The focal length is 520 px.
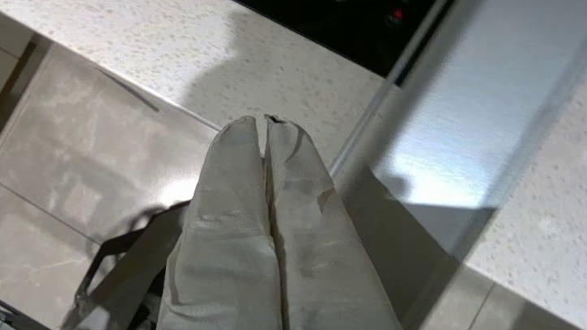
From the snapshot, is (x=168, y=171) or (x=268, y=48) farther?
(x=168, y=171)

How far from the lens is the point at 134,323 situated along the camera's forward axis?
96.7cm

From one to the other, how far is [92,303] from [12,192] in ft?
1.491

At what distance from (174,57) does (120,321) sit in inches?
27.71

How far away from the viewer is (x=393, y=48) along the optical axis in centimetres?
41.0

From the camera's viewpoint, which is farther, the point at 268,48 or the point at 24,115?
the point at 24,115

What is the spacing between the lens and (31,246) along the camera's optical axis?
121.0 cm

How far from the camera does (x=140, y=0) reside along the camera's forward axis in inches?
16.51

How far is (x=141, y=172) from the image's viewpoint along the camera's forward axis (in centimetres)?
121.5

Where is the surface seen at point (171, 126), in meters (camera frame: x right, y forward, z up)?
(-0.293, 1.214, 0.092)

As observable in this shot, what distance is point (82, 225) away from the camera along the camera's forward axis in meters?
1.212

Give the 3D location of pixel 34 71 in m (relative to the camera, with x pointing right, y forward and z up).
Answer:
(-0.647, 1.218, 0.235)

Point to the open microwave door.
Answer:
(507, 75)

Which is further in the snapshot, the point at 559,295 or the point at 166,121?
the point at 166,121

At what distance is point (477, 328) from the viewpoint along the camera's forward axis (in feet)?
4.004

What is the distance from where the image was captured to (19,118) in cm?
122.6

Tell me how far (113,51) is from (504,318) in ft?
3.585

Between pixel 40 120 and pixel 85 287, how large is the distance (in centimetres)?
48.6
